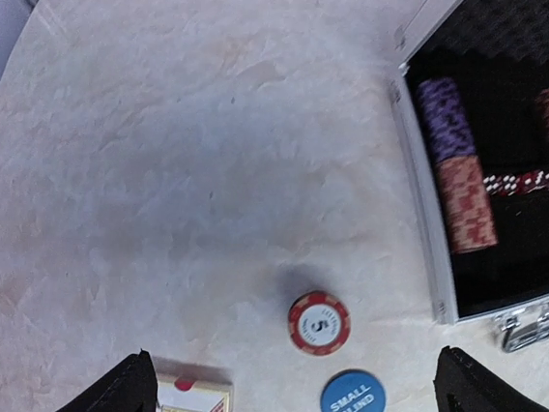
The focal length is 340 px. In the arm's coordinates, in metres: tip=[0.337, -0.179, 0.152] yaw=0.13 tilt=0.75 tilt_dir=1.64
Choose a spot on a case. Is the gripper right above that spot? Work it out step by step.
Case: at (506, 35)
Going straight down, the gripper lands at: (282, 334)
Error right in the picture ≈ 0.183 m
Error up in the picture ≈ 0.213 m
Picture right, in the arm's axes = (cos(yaw), sin(yaw)) = (cos(0.13), sin(0.13)) = (0.992, 0.130)
Picture up, in the arm's axes = (-sin(yaw), cos(yaw)) = (-0.130, 0.992)
Move = error right * picture right + error up * picture up = 0.183 * (0.992, 0.130) + 0.213 * (-0.130, 0.992) = (0.154, 0.235) m
Goal = tip + move = (0.337, -0.179) + (0.154, 0.235) = (0.491, 0.056) m
Distance to move = sqrt(0.154^2 + 0.235^2) = 0.281 m
Lined up (within 0.02 m)? 0.281 >= 0.02, so no
